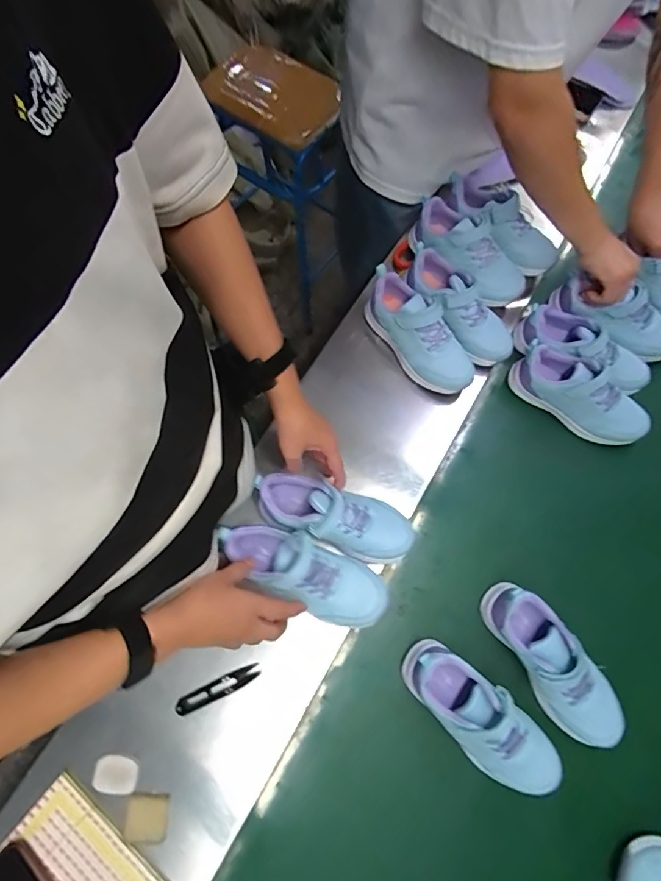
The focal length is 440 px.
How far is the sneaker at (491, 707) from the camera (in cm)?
52.0
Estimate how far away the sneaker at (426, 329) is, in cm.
65.9
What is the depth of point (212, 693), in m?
0.529
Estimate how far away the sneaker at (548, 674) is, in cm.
54.1
